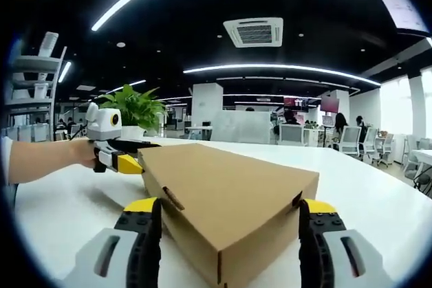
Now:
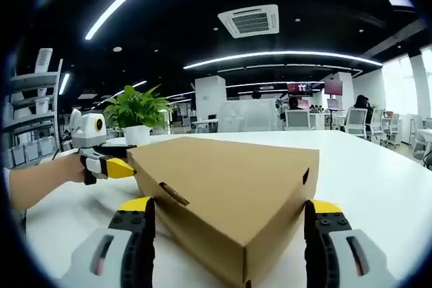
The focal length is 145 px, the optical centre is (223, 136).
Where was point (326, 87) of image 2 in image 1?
[322, 104]
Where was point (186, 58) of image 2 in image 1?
[187, 62]
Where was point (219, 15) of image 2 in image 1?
[224, 23]
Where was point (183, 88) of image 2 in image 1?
[180, 92]
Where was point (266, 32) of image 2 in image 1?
[269, 45]
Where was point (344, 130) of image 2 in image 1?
[337, 148]
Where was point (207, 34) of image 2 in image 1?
[210, 41]
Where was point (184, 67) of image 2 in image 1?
[183, 71]
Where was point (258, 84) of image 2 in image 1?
[256, 96]
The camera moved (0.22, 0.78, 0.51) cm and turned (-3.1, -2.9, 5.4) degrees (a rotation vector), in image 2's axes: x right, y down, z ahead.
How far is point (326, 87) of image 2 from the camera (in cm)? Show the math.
Match in image 1: (322, 104)
Lens distortion: too large to triangulate
Depth by eye ~ 251.3 cm
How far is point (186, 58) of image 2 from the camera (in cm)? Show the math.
Match in image 1: (187, 62)
Lens distortion: too large to triangulate
Depth by eye ~ 343.6 cm
